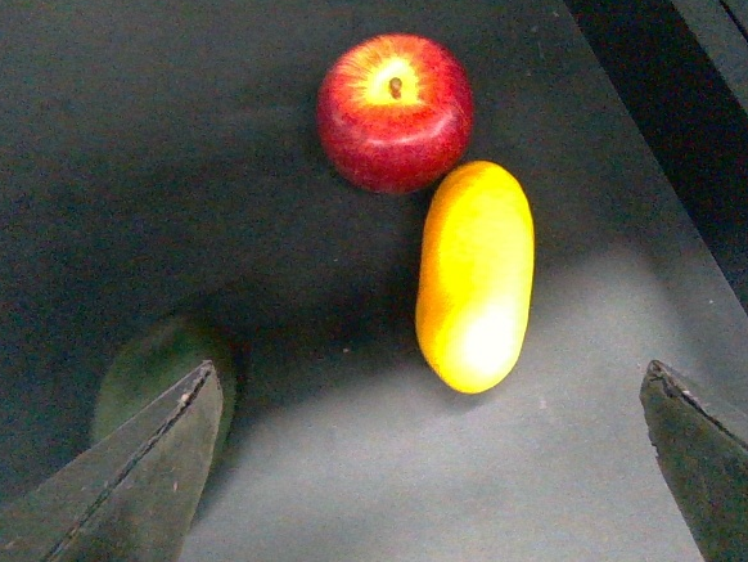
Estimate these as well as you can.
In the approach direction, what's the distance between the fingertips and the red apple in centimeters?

16 cm

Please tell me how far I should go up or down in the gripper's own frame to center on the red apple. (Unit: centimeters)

1 cm up

